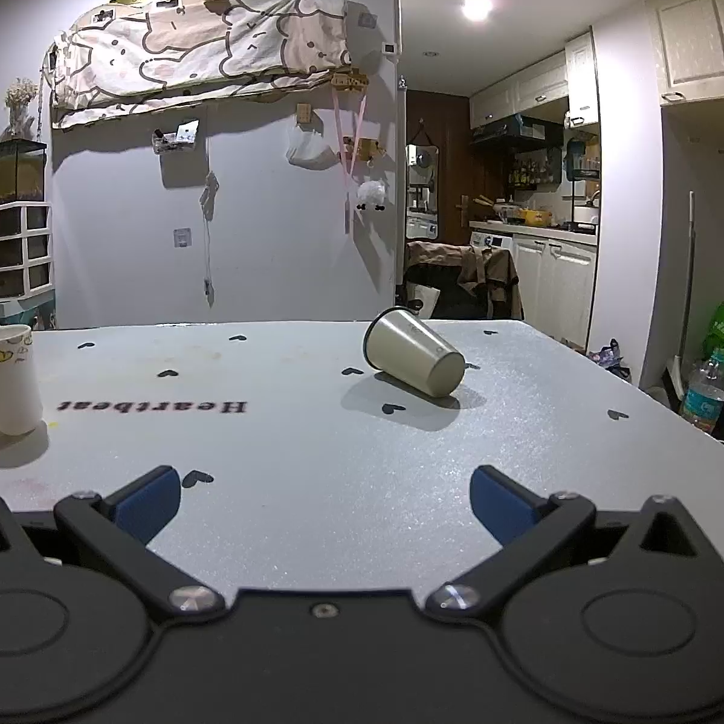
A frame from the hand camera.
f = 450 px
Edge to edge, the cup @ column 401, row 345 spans three inches.
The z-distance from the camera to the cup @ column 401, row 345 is twenty inches.
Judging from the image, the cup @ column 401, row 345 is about five inches long.
